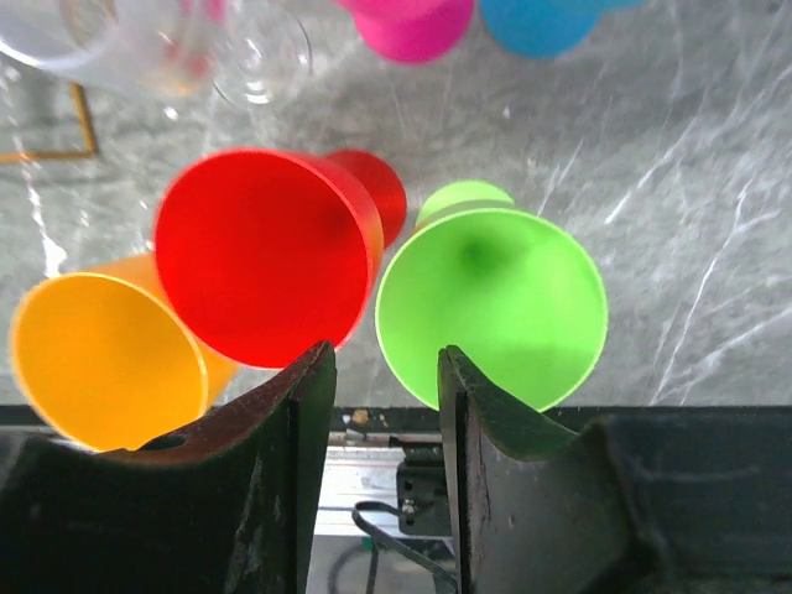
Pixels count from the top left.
Prompt: Distance from the jaw tips to the yellow cup along the approach axis? A rough figure will do. Reply in plain English.
Response: Looks like 37 millimetres.

Prompt: The yellow cup — left of the gripper or not? Reply YES or NO.
Response: YES.

